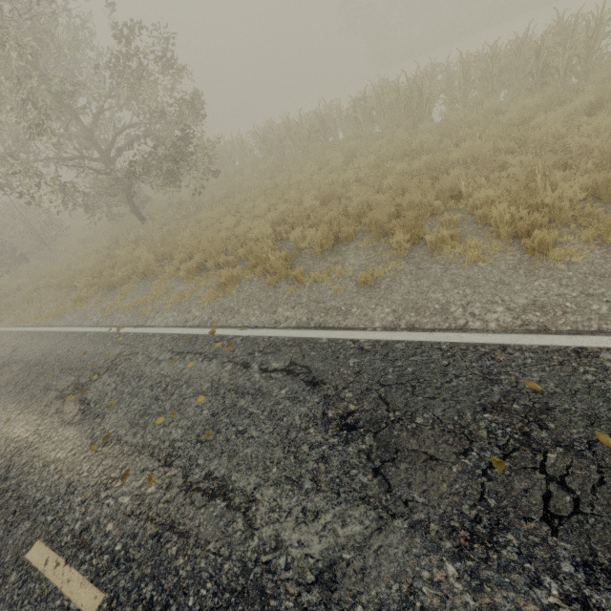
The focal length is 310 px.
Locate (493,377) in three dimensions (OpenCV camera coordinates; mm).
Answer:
(1991, 765, 3242)

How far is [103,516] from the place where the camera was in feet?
11.9

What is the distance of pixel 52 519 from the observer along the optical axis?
3.85m

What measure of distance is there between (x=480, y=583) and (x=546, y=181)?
6382 millimetres

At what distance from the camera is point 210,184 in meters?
17.2

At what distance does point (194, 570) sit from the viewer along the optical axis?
283 cm

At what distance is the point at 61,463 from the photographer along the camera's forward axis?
4.57 metres

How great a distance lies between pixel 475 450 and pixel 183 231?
40.0ft

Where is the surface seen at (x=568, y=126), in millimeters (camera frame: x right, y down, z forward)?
(5909, -4021, 6863)

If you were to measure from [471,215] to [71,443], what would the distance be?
8.13 m

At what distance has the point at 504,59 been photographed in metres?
9.98

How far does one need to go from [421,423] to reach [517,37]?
13.7m

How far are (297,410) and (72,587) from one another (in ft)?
9.38

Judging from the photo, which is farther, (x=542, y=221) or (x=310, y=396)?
(x=542, y=221)

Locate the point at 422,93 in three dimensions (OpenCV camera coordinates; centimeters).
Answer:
(422, -767, 1103)

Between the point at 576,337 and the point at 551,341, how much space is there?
229 millimetres

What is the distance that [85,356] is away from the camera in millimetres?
7043

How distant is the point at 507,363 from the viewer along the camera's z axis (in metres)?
3.31

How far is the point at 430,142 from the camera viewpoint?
8.95 m

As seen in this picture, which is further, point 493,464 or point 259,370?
point 259,370

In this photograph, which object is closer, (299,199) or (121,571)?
(121,571)

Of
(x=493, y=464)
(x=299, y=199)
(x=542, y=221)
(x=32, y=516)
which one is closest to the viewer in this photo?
(x=493, y=464)

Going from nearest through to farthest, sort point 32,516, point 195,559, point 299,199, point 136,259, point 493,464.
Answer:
point 493,464, point 195,559, point 32,516, point 299,199, point 136,259
